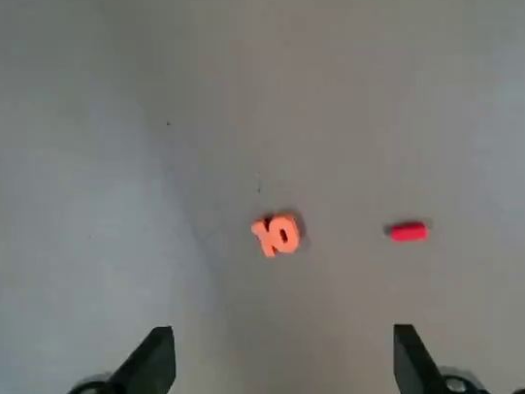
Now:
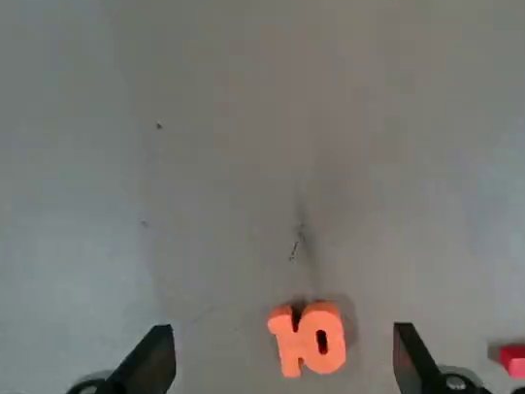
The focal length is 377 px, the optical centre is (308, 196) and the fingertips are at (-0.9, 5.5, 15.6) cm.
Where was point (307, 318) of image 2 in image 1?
[273, 223]
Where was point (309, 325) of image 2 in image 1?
[275, 227]
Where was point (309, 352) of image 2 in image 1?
[277, 242]
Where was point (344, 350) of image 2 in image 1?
[296, 239]
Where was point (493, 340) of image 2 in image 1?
[385, 223]
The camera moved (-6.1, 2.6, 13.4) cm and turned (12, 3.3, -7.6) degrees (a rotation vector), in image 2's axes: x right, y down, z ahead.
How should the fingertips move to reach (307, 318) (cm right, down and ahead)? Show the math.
Same point in image 1: (273, 223)
Lens distortion: small
With the camera's turn undone = (273, 223) rotated by (-12, -3.3, 7.6) degrees = (240, 298)
Disparity in x = 240 − 307 = -67 px
Pixels from centre = 240 − 308 = -68 px
Depth = (focal length × move right − pixels from centre × move ahead) / disparity = (377 × (-6.1) − (-68) × 13.4) / (-67) = (-2299.7 − (-911.2)) / (-67) = -1388.5 / (-67) = 20.7 cm
Right of the camera = (x − centre x) × depth / focal length = (307 − 308) × 20.7 / 377 = -0.1 cm
Down from the camera = (y − centre y) × depth / focal length = (318 − 196) × 20.7 / 377 = 6.7 cm
From the fingertips = (right, down, depth) − fingertips = (-0.1, 6.7, 20.7) − (-0.9, 5.5, 15.6) = (0.8, 1.2, 5.1) cm
Between the fingers? no
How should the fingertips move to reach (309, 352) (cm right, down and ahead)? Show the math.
Same point in image 1: (277, 242)
Lens distortion: small
With the camera's turn undone = (277, 242) rotated by (-12, -3.3, 7.6) degrees = (241, 320)
Disparity in x = 241 − 309 = -68 px
Pixels from centre = 241 − 308 = -67 px
Depth = (focal length × move right − pixels from centre × move ahead) / disparity = (377 × (-6.1) − (-67) × 13.4) / (-68) = (-2299.7 − (-897.8)) / (-68) = -1401.9 / (-68) = 20.6 cm
Right of the camera = (x − centre x) × depth / focal length = (309 − 308) × 20.6 / 377 = 0.1 cm
Down from the camera = (y − centre y) × depth / focal length = (352 − 196) × 20.6 / 377 = 8.5 cm
From the fingertips = (right, down, depth) − fingertips = (0.1, 8.5, 20.6) − (-0.9, 5.5, 15.6) = (1.0, 3.0, 5.0) cm
Between the fingers? no
